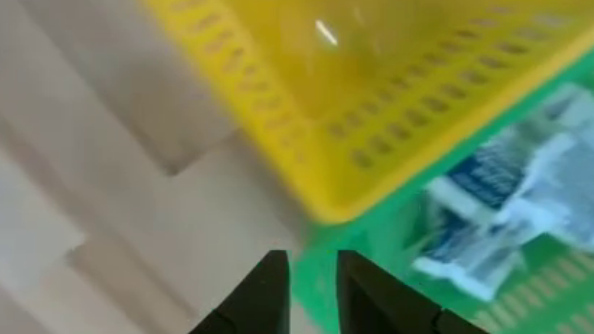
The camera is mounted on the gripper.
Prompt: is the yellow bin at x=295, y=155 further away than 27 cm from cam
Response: nope

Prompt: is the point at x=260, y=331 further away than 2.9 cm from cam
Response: yep

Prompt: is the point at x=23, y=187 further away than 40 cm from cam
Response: nope

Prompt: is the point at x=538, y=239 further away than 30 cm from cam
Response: nope

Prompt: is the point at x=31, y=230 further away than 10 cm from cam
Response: yep

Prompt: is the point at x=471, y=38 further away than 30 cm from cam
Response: nope

